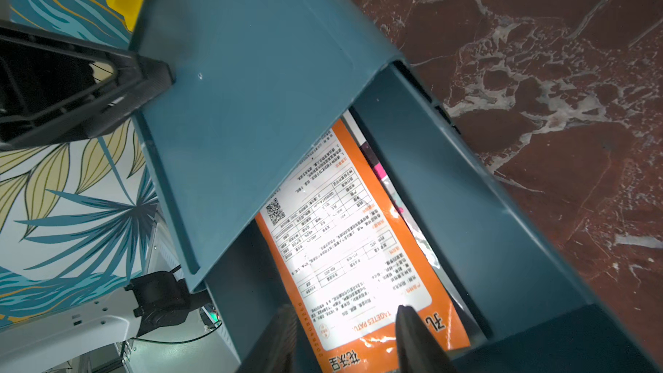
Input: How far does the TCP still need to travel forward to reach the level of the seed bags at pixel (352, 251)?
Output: approximately 71mm
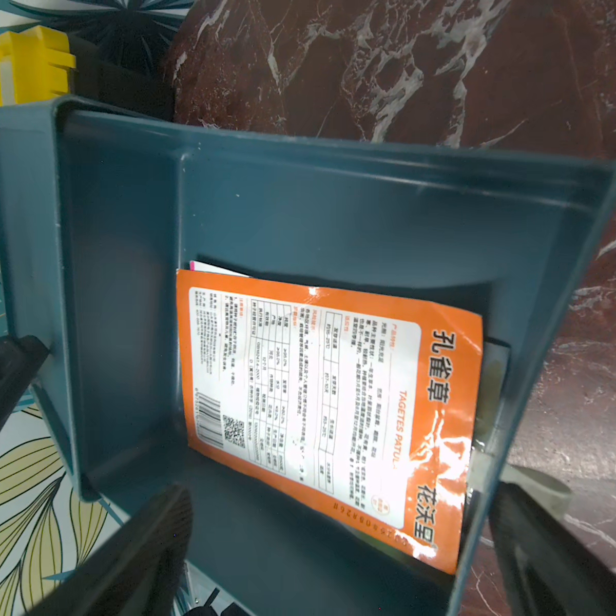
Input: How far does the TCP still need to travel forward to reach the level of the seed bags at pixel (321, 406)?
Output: approximately 62mm
